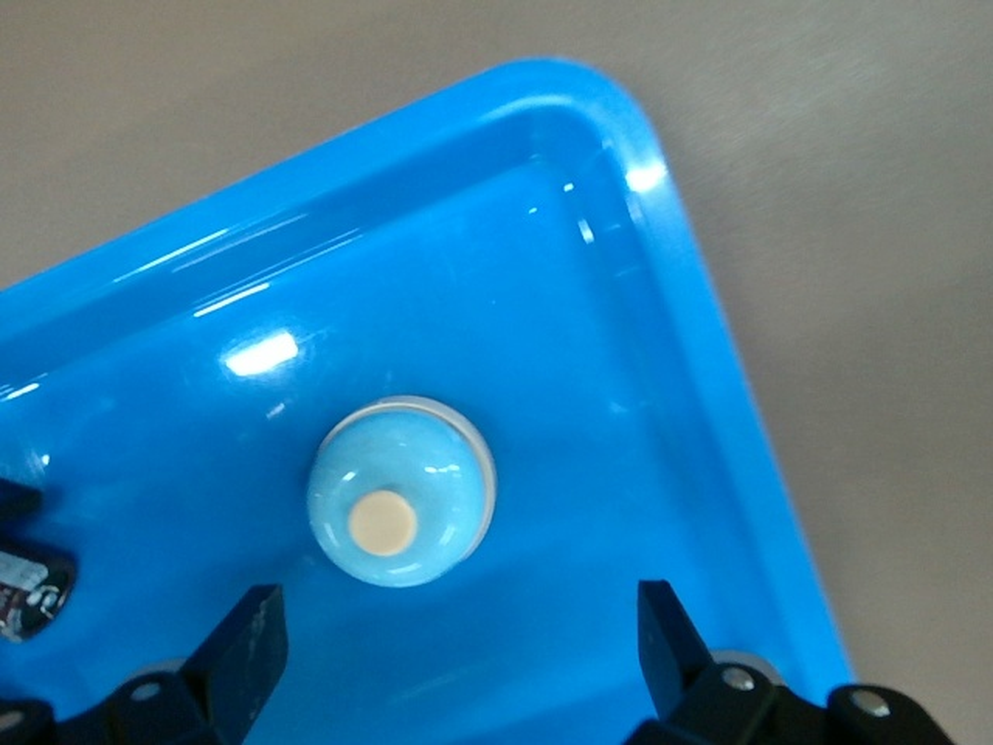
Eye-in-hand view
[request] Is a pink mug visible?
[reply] No
[request] Say how the jaws should travel, in their own frame, to arrive at the bell at pixel (399, 491).
[reply] Left: 2.0cm / up: 2.2cm / forward: 2.2cm
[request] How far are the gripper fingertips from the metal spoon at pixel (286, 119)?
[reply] Not in the image
